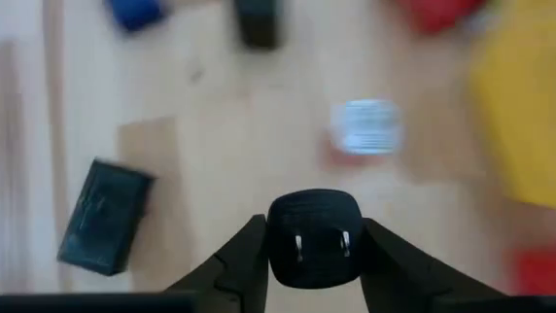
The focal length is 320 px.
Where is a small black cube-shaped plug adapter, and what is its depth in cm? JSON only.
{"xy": [107, 214], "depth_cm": 18.3}
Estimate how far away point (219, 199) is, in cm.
20.1
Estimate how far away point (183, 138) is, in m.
0.207
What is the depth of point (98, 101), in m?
0.211
